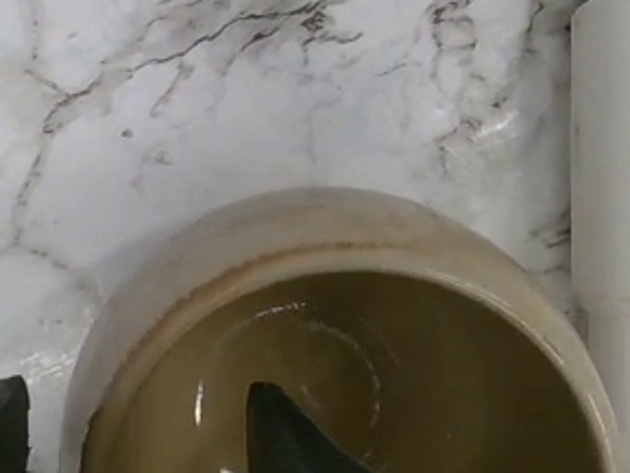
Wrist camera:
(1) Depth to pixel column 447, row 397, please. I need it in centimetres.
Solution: 19 centimetres
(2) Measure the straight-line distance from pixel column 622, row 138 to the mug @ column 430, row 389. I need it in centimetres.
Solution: 7 centimetres
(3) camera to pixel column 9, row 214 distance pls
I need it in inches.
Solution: 8 inches
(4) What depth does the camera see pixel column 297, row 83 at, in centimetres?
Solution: 22 centimetres
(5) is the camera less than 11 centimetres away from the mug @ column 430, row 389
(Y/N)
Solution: N
